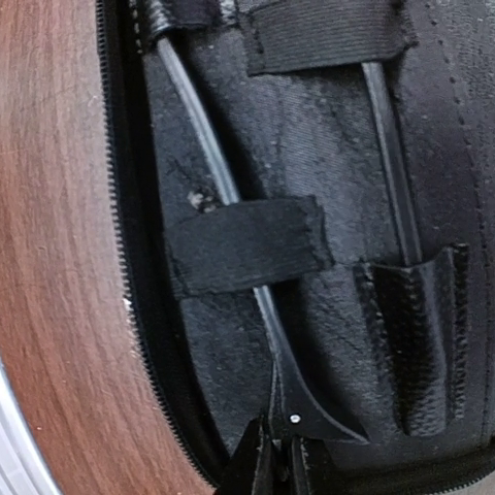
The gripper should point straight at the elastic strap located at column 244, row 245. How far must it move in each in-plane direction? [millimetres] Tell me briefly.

Roughly 8 millimetres to the left and 56 millimetres up.

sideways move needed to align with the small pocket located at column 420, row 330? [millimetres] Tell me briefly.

Best guess: 32 millimetres to the right.

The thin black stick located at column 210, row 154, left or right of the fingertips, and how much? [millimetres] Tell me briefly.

Roughly 16 millimetres to the left.

